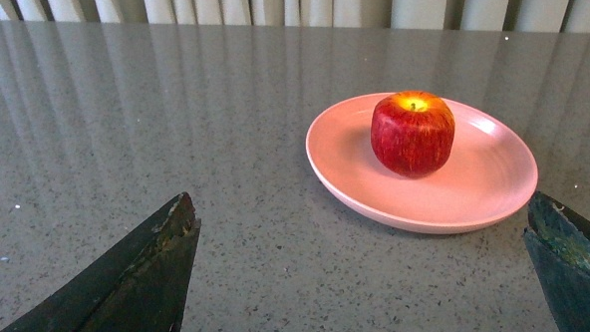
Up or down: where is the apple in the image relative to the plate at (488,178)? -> up
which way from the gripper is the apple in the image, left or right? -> right
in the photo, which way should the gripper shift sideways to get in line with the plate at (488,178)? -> right
